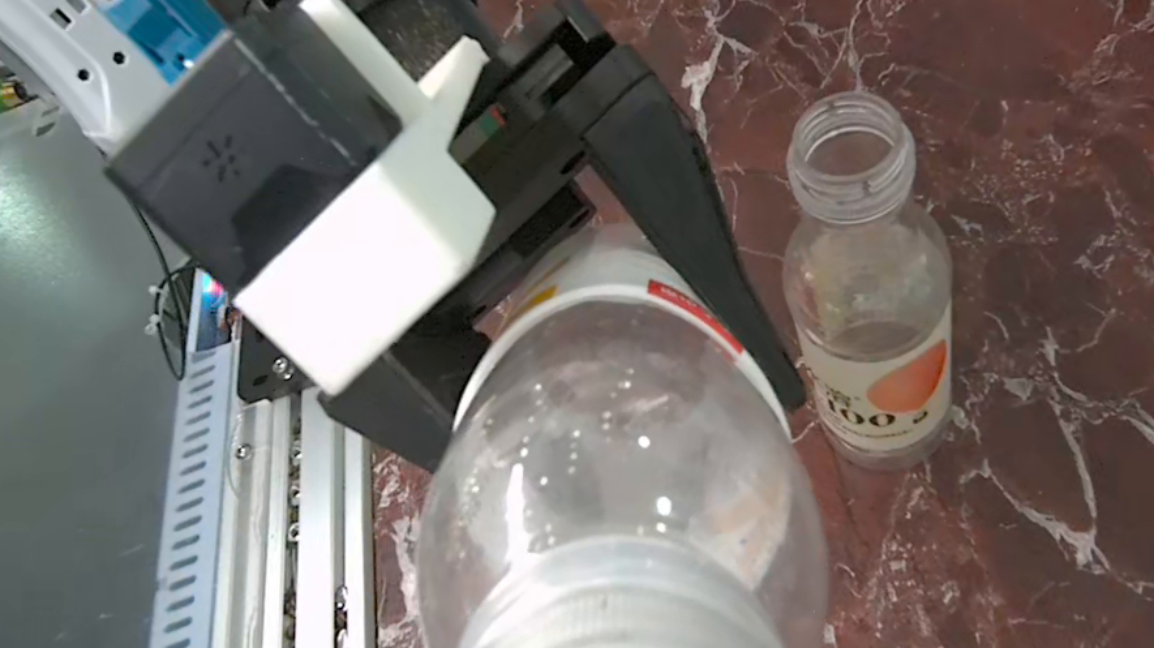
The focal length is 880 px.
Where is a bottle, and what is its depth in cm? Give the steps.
Pixel: (870, 257)
Endpoints: (785, 280), (951, 280)
Span in the image = 951 - 785 = 166 px
Real span ~ 6.1 cm
Depth = focal length * real span / span in the image = 880 * 6.1 / 166 = 32.3 cm
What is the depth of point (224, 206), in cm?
12.3
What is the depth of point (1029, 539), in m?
0.391
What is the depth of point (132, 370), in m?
0.598
